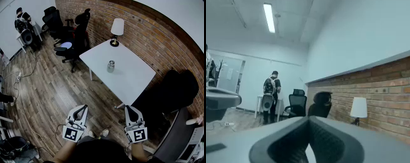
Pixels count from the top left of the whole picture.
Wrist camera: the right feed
Let me know the depth of the person located at (272, 92).
2.67 m
the camera and the surface at (270, 18) more than 4 m apart?
no
Tell me how far into the scene the surface at (260, 84) sits, measured from the camera.
3.23 m
From this vantage point, how far off is the surface at (242, 40)?
3.10 m
what is distance of the surface at (301, 57) to the camera
3.69 m
Of the two, the surface at (257, 4) and the surface at (320, 93), which is closest to the camera?
the surface at (320, 93)
